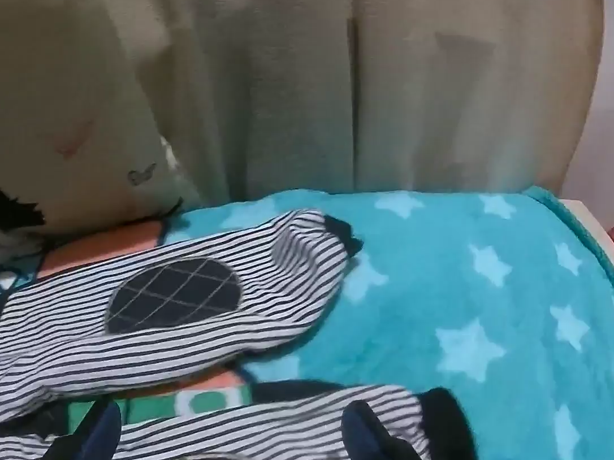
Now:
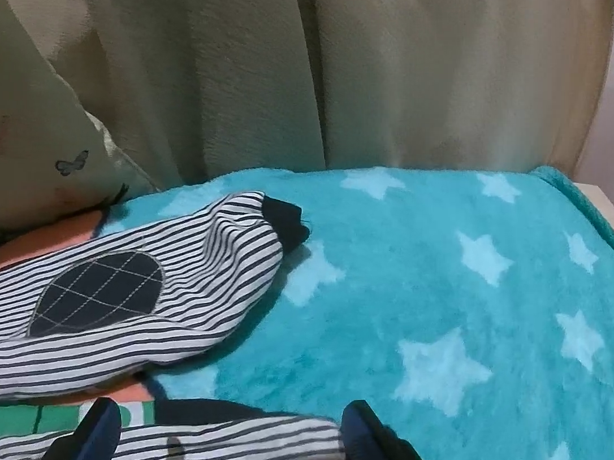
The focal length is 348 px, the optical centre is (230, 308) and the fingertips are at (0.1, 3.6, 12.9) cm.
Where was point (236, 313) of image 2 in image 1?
[318, 307]
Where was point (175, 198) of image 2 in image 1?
[233, 212]
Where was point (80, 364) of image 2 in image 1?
[175, 355]
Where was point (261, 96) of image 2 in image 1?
[305, 125]
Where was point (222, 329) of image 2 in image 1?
[308, 321]
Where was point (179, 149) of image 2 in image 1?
[229, 168]
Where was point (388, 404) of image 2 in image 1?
[434, 375]
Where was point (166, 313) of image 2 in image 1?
[252, 309]
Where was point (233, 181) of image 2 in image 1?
[282, 200]
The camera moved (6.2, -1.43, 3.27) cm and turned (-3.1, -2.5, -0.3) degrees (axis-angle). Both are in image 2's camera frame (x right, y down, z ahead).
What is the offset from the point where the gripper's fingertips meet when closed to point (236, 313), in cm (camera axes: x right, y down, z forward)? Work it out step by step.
In image 1: (318, 307)
Lens distortion: small
With the camera's turn undone = (318, 307) rotated by (3.1, 2.5, 0.3) degrees = (335, 289)
Parallax in x = 335 - 236 = 99 px
Pixels from centre = 335 - 230 = 105 px
Depth = (focal length * move right - pixels from centre * move ahead) / parallax = (348 * 6.2 - 105 * 3.27) / 99 = (2157.6 - 343.35) / 99 = 1814.25 / 99 = 18.3 cm
Right of the camera = (x - centre x) * depth / focal length = (236 - 230) * 18.3 / 348 = 0.3 cm
Down from the camera = (y - centre y) * depth / focal length = (313 - 308) * 18.3 / 348 = 0.3 cm
Offset = (right, down, depth) - fingertips = (0.3, 0.3, 18.3) - (0.1, 3.6, 12.9) = (0.2, -3.3, 5.4) cm
Would closing now pinch that exact spot? no
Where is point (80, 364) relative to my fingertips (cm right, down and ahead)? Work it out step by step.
In image 1: (175, 355)
Lens distortion: too large to triangulate
Depth ≈ 18.6 cm
Right of the camera ≈ -8.7 cm
Down from the camera ≈ 3.3 cm
Offset = (right, down, depth) - fingertips = (-8.7, 3.3, 18.6) - (0.1, 3.6, 12.9) = (-8.8, -0.3, 5.7) cm
Would closing now pinch that exact spot? no
